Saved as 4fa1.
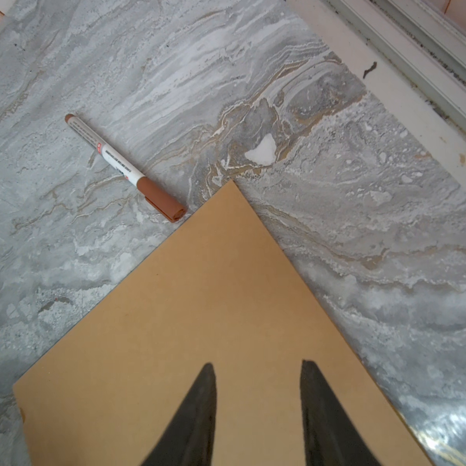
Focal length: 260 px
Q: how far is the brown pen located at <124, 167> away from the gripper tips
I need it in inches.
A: 6.7
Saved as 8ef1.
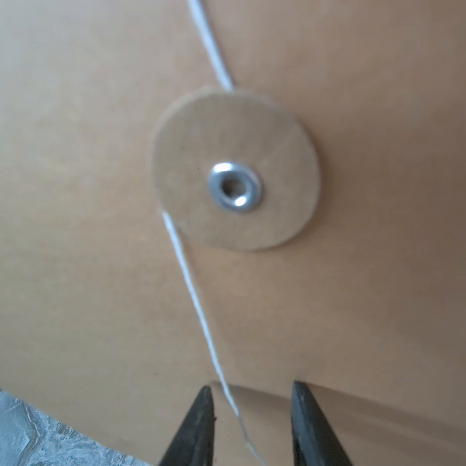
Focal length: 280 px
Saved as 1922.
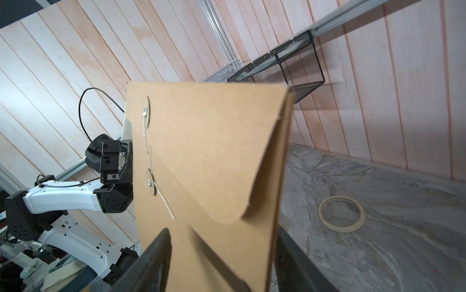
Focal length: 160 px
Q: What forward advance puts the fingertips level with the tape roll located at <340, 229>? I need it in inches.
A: 7.4
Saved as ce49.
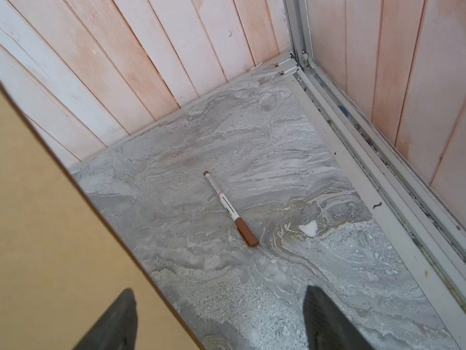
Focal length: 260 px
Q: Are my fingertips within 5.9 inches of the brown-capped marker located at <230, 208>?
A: no
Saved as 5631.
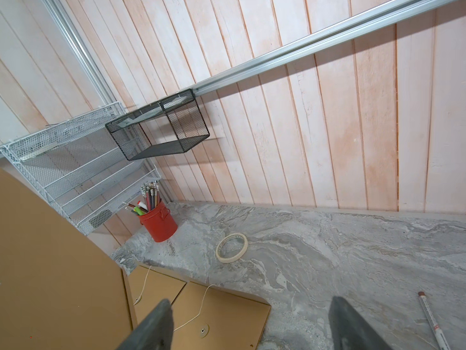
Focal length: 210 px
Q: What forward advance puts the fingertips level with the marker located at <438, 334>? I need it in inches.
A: 4.6
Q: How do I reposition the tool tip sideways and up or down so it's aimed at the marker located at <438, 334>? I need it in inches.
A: right 9.8, down 8.2
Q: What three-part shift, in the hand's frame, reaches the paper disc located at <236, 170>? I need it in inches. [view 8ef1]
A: left 0.2, up 3.0, back 0.4
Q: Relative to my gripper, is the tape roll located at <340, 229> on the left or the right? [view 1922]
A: right
